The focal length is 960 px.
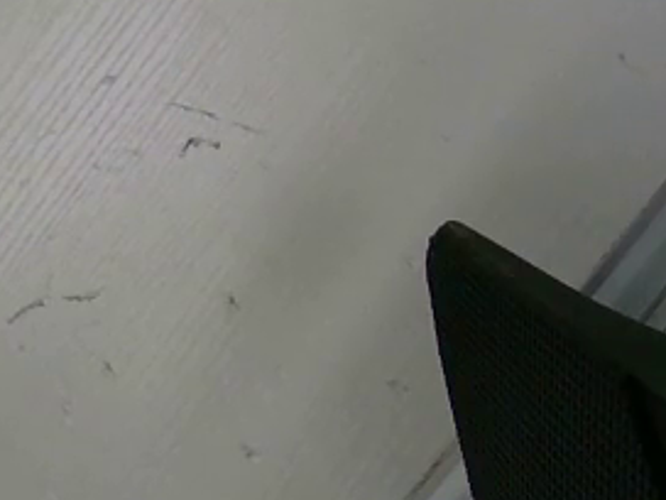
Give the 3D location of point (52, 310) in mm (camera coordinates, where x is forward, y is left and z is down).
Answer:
(335, 100, 22)

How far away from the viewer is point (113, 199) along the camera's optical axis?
0.330m

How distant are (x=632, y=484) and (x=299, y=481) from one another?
25.0 cm

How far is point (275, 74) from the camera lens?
0.321 metres

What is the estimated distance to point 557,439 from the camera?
0.108 m

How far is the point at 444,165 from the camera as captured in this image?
12.55 inches

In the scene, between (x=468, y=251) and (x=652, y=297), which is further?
(x=652, y=297)

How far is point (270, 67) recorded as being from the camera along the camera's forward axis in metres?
0.321

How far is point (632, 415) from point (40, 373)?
0.281 m

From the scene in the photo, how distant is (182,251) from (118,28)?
81 millimetres

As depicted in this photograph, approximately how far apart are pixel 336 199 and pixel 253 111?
1.60 inches

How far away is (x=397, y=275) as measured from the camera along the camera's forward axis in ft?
1.059

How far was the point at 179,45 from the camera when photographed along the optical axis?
1.059 feet

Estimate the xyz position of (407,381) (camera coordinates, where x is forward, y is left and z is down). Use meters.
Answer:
(0.326, -0.023, 0.042)

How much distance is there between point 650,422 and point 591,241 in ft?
0.772

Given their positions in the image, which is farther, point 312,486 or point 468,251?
point 312,486

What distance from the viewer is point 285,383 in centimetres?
33.0

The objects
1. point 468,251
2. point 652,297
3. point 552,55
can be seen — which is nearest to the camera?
point 468,251

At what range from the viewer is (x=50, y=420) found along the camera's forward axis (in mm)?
339

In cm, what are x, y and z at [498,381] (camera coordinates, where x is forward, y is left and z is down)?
(12.6, -2.0, 1.6)

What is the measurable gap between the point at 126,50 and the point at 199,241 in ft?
0.234

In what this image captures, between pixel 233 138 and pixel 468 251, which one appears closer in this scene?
pixel 468 251

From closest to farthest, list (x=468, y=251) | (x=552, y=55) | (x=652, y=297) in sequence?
(x=468, y=251), (x=552, y=55), (x=652, y=297)
